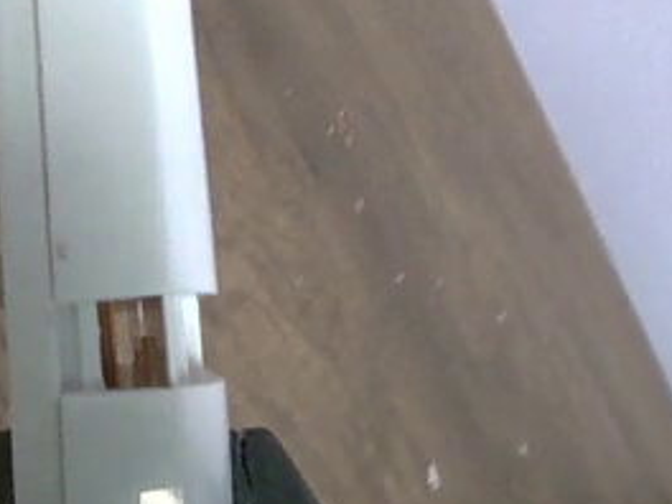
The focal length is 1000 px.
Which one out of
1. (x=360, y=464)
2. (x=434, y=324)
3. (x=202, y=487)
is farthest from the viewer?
(x=434, y=324)

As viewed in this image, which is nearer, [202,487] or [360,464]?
[202,487]

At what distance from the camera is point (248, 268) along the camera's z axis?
0.940 ft

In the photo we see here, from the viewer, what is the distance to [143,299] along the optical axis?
0.069m

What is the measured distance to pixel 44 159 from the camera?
0.222 ft

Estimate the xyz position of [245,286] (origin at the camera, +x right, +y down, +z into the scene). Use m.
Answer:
(-0.026, 0.009, 0.284)

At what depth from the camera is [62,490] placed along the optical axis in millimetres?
66

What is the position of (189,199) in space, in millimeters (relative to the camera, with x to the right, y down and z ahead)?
(-11, -4, 71)

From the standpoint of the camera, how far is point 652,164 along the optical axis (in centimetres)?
61.4

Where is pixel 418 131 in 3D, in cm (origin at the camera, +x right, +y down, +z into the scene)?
(3.3, -5.0, 41.4)

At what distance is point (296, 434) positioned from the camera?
291 mm

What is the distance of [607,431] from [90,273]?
0.499 meters

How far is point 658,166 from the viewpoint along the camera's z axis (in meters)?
0.615

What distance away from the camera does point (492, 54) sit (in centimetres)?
52.1

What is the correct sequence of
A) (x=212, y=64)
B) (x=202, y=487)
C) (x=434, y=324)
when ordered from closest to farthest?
(x=202, y=487)
(x=212, y=64)
(x=434, y=324)

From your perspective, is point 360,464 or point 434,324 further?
point 434,324

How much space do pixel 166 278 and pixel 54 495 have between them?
0.016m

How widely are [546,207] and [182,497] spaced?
0.484 m

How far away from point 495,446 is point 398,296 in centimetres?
8.4

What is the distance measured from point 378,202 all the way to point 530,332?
138mm

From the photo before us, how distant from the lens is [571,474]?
478 millimetres
